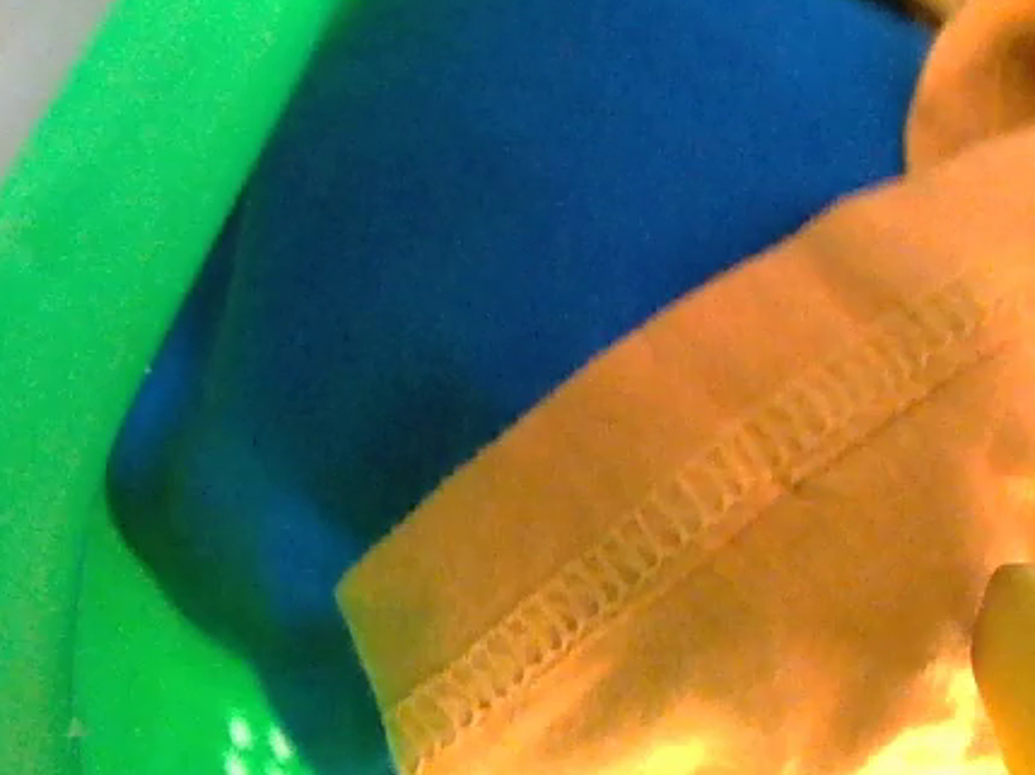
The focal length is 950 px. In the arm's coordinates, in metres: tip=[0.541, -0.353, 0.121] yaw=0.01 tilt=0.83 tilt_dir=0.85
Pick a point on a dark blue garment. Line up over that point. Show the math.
Dark blue garment: pixel (534, 158)
Going straight down, the gripper lands at: (396, 573)
Error right in the image ≈ 0.021 m
Error up in the image ≈ 0.053 m
Image right, in the arm's axes = (cos(yaw), sin(yaw)) = (cos(0.01), sin(0.01)) = (1.000, 0.010)
Image up, in the arm's axes = (-sin(yaw), cos(yaw)) = (-0.010, 1.000)
Move = error right × image right + error up × image up = 0.021 × (1.000, 0.010) + 0.053 × (-0.010, 1.000) = (0.020, 0.053) m
New position = tip + move = (0.541, -0.353) + (0.020, 0.053) = (0.561, -0.300) m
Distance to move = √(0.020² + 0.053²) = 0.057 m
Lined up before moving (within 0.02 m)? 0.057 ≥ 0.02, so no
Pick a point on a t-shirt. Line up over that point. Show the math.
T-shirt: pixel (876, 474)
Going straight down, the gripper lands at: (396, 573)
Error right in the image ≈ 0.041 m
Error up in the image ≈ 0.012 m
Image right, in the arm's axes = (cos(yaw), sin(yaw)) = (cos(0.01), sin(0.01)) = (1.000, 0.010)
Image up, in the arm's axes = (-sin(yaw), cos(yaw)) = (-0.010, 1.000)
Move = error right × image right + error up × image up = 0.041 × (1.000, 0.010) + 0.012 × (-0.010, 1.000) = (0.041, 0.012) m
New position = tip + move = (0.541, -0.353) + (0.041, 0.012) = (0.582, -0.341) m
Distance to move = √(0.041² + 0.012²) = 0.043 m
Lined up before moving (within 0.02 m)? 0.043 ≥ 0.02, so no
